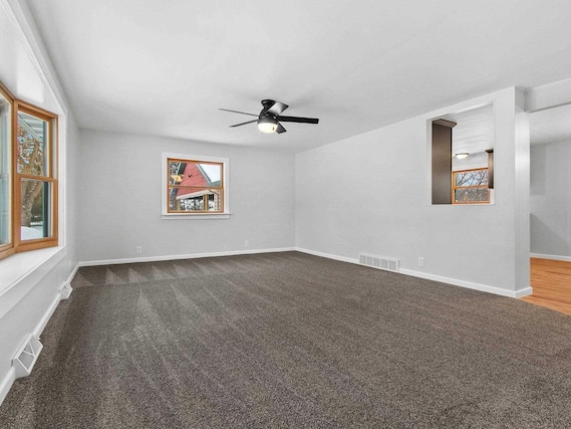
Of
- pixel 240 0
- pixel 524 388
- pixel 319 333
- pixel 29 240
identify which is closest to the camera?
pixel 524 388

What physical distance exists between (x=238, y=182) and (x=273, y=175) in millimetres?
922

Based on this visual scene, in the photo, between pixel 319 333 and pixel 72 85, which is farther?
pixel 72 85

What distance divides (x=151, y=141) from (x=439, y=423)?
20.4 feet

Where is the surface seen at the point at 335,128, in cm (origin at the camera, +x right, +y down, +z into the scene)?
(86, -148, 546)

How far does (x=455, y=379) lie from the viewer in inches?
75.9

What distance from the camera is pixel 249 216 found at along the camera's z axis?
726 centimetres

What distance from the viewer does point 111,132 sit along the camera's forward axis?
5.82 meters

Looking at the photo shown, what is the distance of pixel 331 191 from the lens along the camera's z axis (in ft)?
21.7

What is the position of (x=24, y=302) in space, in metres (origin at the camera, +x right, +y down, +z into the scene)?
(-1.81, 0.61, 2.21)

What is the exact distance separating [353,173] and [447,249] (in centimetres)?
227

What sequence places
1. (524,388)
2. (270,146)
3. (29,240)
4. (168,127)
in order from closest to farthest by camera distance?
(524,388) < (29,240) < (168,127) < (270,146)

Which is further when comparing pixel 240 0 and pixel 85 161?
pixel 85 161

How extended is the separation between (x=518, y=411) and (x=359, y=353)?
917 mm

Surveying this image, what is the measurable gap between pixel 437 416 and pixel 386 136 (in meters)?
4.48

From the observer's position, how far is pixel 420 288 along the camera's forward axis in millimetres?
4068

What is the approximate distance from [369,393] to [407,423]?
273 millimetres

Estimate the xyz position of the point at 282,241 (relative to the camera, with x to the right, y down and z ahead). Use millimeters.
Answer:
(-74, 652, 7688)

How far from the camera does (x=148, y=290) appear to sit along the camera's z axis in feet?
13.1

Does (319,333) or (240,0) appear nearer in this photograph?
(240,0)

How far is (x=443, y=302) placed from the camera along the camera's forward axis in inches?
136

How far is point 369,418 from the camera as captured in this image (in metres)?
1.57

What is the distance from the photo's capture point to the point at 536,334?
2.62 meters
